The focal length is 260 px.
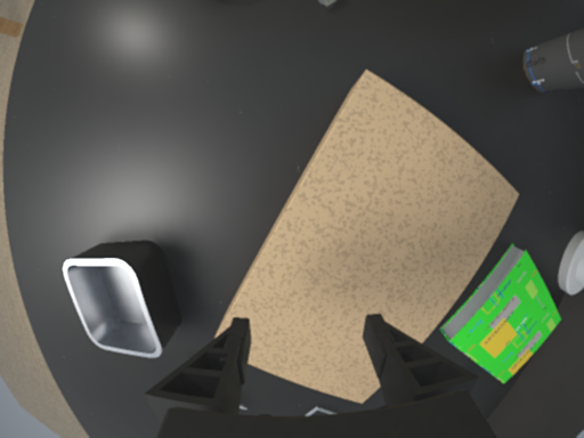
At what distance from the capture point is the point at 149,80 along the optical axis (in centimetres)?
19.4

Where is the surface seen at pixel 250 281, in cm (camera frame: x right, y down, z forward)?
(-2.8, 4.1, 17.2)

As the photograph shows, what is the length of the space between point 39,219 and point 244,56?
31.9cm

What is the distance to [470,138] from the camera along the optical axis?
0.196 meters

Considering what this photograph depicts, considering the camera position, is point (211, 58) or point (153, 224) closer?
point (211, 58)

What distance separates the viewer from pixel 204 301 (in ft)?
0.790

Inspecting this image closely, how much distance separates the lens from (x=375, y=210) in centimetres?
15.8

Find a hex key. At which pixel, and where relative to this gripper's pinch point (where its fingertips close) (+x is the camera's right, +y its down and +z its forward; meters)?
(322,410), offset (0.030, 0.182, 0.143)

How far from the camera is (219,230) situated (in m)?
0.223

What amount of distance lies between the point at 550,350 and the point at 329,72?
0.649 metres

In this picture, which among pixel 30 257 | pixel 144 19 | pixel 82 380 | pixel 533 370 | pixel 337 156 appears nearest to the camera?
pixel 337 156

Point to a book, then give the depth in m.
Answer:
(504,316), 0.211 m

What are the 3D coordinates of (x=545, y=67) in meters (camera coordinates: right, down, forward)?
(0.244, -0.145, 0.139)

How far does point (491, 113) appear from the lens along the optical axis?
0.188 metres

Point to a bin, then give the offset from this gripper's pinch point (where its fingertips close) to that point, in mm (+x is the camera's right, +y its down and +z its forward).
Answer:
(118,298), offset (-203, 32, 116)

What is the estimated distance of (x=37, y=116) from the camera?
20.0 cm

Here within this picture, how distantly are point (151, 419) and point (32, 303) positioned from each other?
273 mm

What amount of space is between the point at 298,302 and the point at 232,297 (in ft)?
0.294

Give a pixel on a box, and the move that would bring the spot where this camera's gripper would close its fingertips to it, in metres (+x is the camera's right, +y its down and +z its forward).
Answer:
(370, 241), offset (0.041, -0.043, 0.035)

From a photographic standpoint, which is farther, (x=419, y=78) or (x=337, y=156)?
(x=419, y=78)

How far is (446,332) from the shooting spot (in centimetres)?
23.1
